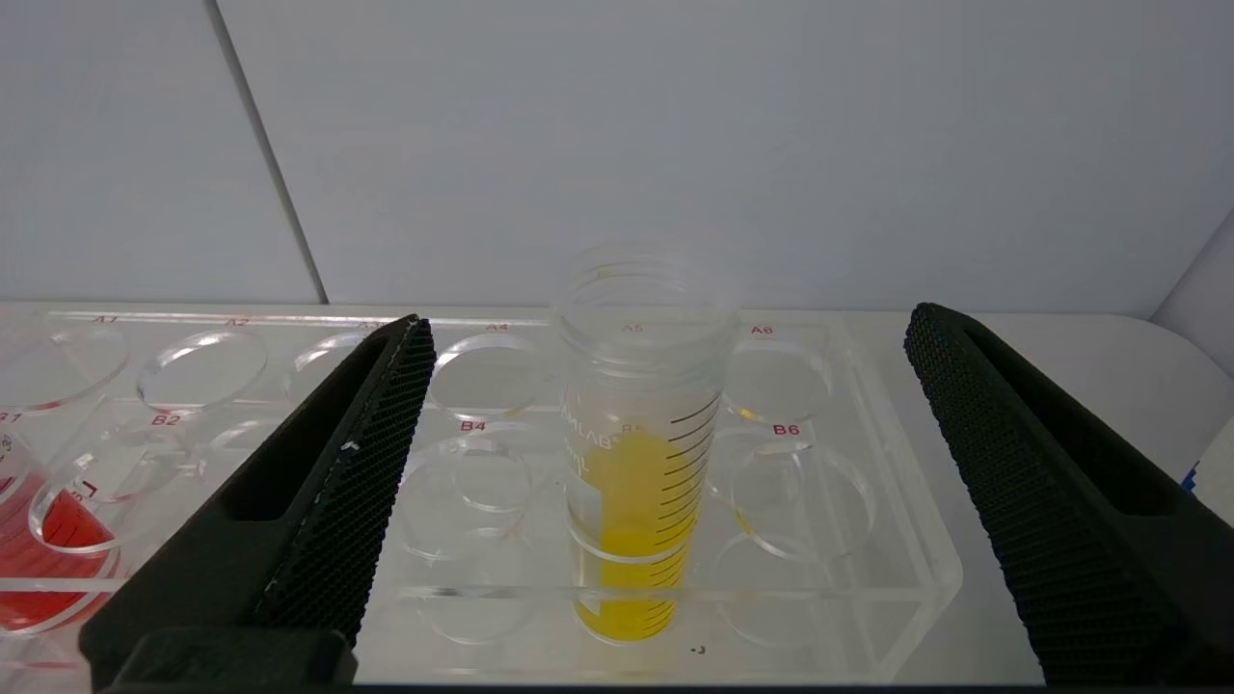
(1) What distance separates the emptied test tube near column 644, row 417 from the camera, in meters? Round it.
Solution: Around 0.10 meters
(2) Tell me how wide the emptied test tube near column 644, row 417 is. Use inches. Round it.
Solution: Around 1 inch
